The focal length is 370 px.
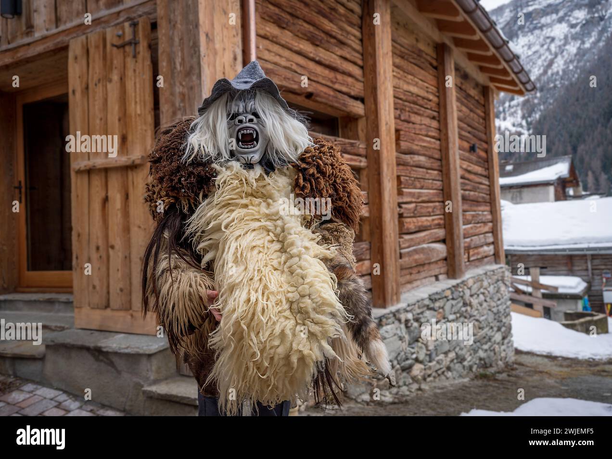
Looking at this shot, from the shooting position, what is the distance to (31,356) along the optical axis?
321cm

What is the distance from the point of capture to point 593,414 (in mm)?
2834

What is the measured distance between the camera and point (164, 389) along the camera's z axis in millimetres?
2614

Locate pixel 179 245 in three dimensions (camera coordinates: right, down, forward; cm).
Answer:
(-52, 7, 152)

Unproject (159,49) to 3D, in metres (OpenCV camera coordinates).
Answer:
(-1.11, -1.37, 2.80)

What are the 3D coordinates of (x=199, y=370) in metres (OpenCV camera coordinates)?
(-0.45, 0.59, 1.55)

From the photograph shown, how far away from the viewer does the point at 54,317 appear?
388 cm

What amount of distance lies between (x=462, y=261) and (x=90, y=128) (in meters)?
5.59

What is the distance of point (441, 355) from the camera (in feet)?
17.6

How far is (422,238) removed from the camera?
17.9 ft

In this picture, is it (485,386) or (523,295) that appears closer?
(485,386)

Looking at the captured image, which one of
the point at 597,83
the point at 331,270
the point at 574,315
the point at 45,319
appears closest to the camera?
the point at 331,270

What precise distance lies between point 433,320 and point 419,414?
1785 millimetres

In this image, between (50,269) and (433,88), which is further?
(433,88)

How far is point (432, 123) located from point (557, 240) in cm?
923

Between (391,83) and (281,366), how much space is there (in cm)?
414

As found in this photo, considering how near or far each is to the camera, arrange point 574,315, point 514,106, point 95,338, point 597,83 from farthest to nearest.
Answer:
point 514,106 > point 574,315 > point 597,83 > point 95,338

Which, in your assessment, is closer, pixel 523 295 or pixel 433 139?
pixel 433 139

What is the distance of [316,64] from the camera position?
3756 millimetres

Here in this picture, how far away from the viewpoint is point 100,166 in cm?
312

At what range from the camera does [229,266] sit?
53.2 inches

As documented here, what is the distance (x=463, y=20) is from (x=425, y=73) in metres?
0.83

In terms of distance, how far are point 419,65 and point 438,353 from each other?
4.28 meters
